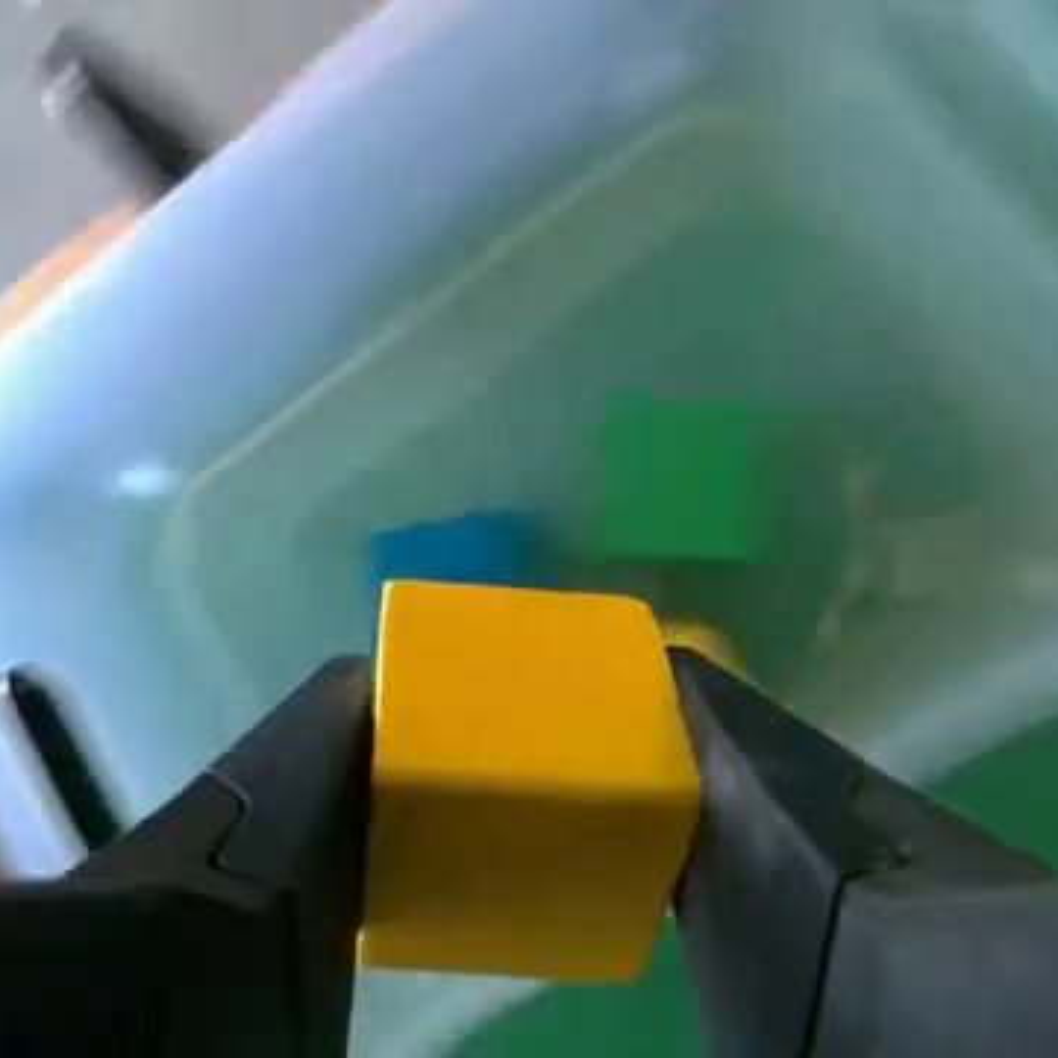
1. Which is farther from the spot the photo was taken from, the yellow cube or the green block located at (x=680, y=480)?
green block
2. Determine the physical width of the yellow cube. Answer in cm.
2.9
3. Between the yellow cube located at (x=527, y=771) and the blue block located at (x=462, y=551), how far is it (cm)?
12.1
